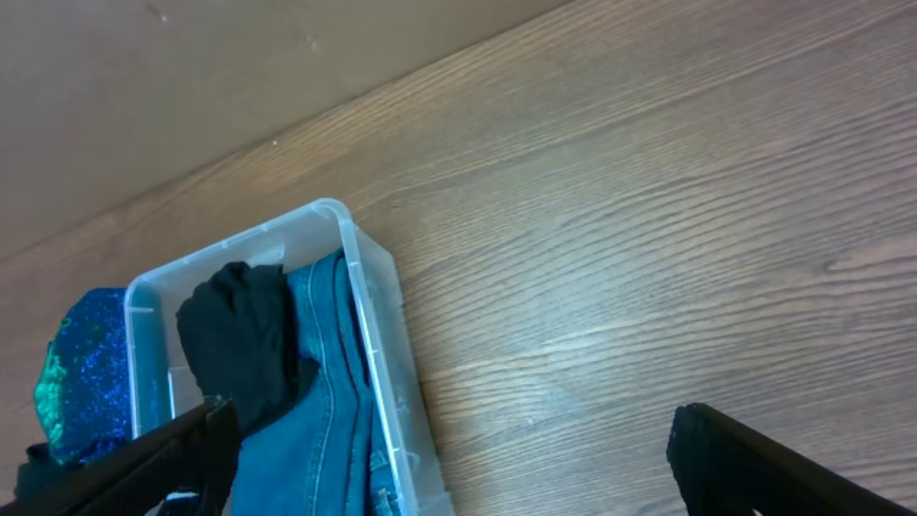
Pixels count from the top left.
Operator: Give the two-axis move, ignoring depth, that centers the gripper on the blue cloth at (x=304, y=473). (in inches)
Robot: left by 5.9 / down by 12.4
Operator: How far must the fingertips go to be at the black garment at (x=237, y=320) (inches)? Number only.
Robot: 16.9
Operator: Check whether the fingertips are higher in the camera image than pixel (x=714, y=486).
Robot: yes
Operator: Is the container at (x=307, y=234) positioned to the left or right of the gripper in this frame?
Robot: left
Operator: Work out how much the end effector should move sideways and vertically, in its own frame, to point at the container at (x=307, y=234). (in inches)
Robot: left by 5.9 / down by 4.0
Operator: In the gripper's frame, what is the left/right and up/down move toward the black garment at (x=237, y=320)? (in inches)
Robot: left by 8.7 / down by 7.1
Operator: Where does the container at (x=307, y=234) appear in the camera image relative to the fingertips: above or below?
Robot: above
